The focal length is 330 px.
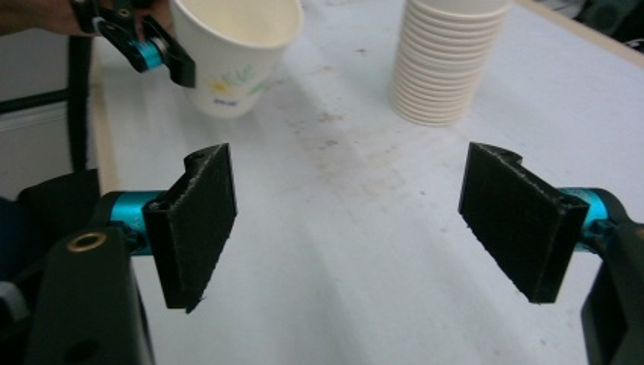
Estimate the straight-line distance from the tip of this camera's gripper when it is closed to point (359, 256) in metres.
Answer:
0.108

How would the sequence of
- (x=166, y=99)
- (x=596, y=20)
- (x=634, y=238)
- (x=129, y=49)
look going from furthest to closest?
(x=596, y=20), (x=166, y=99), (x=129, y=49), (x=634, y=238)

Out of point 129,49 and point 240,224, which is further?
point 240,224

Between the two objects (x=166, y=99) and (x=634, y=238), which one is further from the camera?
(x=166, y=99)

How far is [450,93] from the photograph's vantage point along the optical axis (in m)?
0.261

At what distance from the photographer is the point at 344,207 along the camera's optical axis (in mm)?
234

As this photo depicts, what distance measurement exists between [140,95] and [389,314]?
29.3 cm

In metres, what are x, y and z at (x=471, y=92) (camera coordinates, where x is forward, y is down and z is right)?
(0.272, -0.075, 0.124)

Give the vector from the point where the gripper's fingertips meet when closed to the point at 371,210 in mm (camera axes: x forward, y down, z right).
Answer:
(120, 14, 26)

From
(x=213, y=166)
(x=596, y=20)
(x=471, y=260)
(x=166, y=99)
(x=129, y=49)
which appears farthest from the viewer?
(x=596, y=20)

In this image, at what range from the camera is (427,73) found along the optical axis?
0.252 meters

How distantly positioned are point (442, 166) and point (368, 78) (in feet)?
0.411

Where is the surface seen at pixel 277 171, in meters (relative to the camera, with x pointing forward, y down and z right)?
(0.255, -0.008, -0.034)

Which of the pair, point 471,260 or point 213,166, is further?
point 471,260

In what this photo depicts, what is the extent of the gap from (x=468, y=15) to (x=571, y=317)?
195 millimetres

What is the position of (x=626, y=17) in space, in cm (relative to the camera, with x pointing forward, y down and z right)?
(117.5, -58.6, 108.6)

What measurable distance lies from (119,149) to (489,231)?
0.280 meters

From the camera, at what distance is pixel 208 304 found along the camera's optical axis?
0.192m

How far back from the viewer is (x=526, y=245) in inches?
3.24

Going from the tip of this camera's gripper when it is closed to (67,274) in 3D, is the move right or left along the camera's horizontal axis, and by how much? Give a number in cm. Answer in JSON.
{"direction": "left", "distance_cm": 5.3}

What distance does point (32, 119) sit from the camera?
4.147 ft

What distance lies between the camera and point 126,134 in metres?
0.281

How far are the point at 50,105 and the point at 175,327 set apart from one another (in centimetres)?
156.3

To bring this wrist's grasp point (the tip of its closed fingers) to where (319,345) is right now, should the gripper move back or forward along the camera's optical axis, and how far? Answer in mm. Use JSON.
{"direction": "forward", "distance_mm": 66}

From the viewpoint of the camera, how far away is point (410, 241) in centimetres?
21.7

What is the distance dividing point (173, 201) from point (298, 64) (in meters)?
0.298

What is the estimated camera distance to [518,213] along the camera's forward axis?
0.085 meters
